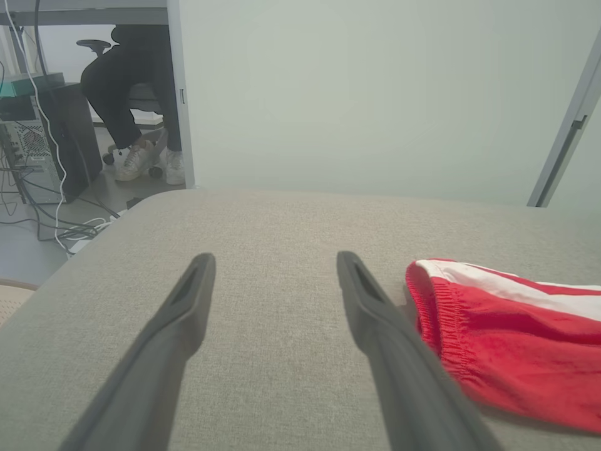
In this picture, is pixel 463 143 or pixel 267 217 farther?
pixel 463 143

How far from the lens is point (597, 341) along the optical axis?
0.25 meters

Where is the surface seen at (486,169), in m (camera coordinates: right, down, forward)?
(0.515, -0.155, 0.880)

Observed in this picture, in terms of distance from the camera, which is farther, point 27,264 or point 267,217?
point 27,264

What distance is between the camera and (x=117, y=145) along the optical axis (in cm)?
170.0

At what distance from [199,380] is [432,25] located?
863 millimetres

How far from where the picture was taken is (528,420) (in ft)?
0.74

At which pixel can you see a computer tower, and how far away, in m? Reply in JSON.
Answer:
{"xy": [43, 145], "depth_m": 1.172}

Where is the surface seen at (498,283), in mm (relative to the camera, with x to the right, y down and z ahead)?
(173, 51, 273)

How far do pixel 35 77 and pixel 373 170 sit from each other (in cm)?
123.1

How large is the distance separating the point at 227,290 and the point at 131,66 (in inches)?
66.93

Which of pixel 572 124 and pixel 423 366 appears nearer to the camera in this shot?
pixel 423 366

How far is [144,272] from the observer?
0.34 m

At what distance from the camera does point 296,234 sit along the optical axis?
416 millimetres

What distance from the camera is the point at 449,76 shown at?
77.9 cm

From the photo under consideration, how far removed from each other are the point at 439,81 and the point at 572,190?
1.701ft

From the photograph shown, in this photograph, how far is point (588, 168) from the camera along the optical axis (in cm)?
87.0

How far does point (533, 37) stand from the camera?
0.74 m
